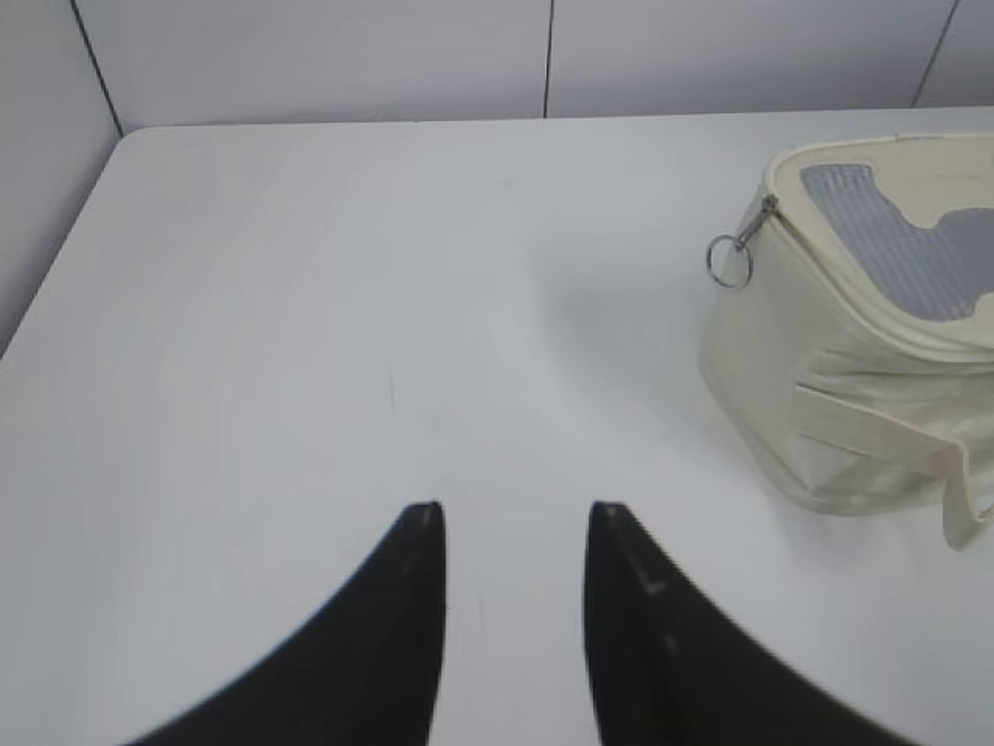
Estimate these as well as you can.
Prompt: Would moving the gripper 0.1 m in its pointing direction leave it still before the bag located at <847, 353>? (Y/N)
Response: Y

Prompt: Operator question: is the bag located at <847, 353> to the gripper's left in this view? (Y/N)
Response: N

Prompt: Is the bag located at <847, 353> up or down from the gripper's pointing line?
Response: down

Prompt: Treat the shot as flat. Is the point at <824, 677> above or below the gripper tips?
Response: below

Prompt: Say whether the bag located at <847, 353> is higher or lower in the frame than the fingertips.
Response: higher

